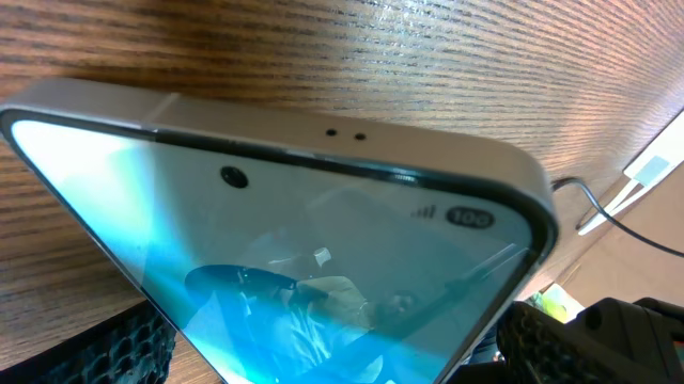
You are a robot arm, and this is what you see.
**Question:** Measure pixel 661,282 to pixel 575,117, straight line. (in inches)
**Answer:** 27.7

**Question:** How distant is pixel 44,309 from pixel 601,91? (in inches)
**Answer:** 9.2

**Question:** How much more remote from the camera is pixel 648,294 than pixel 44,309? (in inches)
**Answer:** 23.3

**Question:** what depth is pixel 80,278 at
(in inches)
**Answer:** 3.0

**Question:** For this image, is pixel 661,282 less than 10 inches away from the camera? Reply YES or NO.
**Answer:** NO

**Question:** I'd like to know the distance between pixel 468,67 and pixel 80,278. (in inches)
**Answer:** 4.5

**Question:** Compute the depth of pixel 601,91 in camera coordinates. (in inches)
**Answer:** 6.9

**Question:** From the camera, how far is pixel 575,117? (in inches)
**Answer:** 7.0

